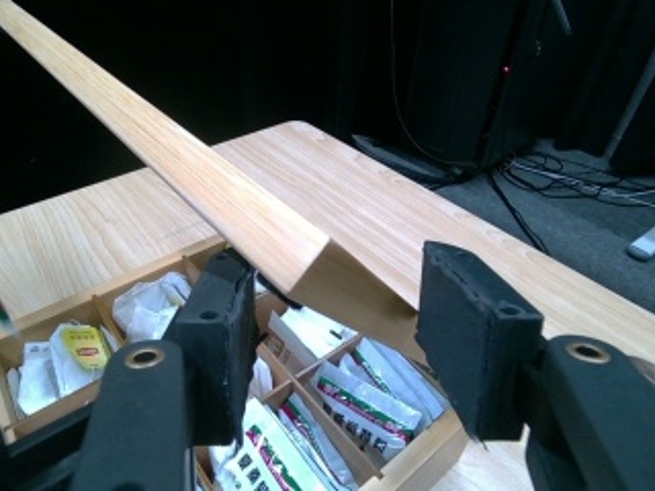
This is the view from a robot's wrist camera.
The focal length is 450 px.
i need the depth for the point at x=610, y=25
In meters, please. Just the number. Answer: 1.795
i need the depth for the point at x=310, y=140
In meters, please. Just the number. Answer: 0.659
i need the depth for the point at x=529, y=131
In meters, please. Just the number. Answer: 1.943
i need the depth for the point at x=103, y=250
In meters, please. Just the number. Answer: 0.446
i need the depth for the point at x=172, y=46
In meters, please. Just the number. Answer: 1.152
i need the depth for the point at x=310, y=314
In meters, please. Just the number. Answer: 0.319
